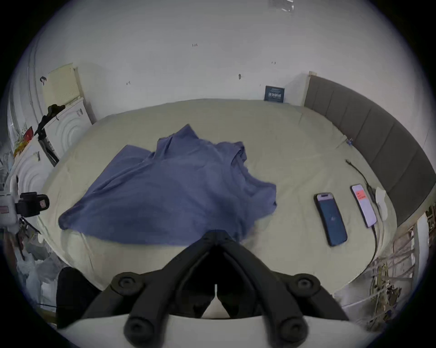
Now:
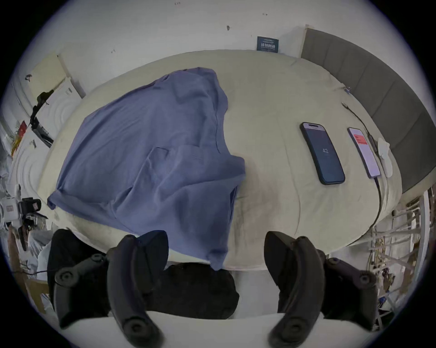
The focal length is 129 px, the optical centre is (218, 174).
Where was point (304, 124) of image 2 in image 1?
[317, 195]
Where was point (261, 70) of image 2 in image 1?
[277, 132]
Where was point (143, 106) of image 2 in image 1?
[169, 166]
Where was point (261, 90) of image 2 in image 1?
[282, 161]
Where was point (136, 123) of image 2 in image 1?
[165, 187]
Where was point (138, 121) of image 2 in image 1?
[167, 185]
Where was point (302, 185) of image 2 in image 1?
[315, 251]
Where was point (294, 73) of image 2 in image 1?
[304, 132]
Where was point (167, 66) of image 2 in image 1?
[184, 114]
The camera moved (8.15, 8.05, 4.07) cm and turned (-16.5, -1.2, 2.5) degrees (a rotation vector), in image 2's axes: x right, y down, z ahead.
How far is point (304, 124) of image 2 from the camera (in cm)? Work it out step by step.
Match in image 1: (317, 195)
Lens distortion: too large to triangulate
Estimated depth ≈ 23.7 cm
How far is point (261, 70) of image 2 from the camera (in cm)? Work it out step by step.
Match in image 1: (277, 132)
Lens distortion: too large to triangulate
Estimated depth ≈ 37.2 cm
